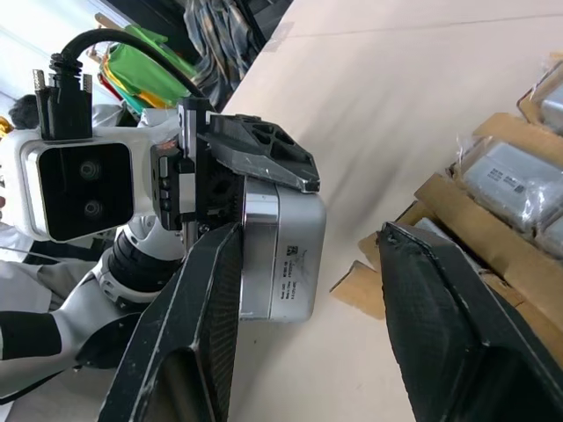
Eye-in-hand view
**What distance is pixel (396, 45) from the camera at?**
Around 319 millimetres.

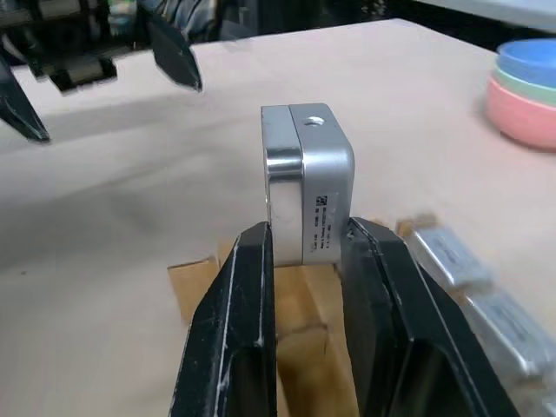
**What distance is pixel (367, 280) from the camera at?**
Around 68 millimetres.

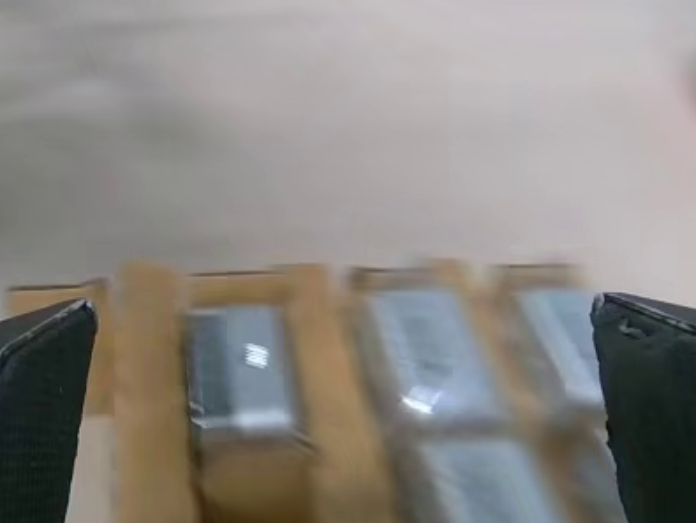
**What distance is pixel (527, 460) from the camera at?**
Around 163 millimetres.

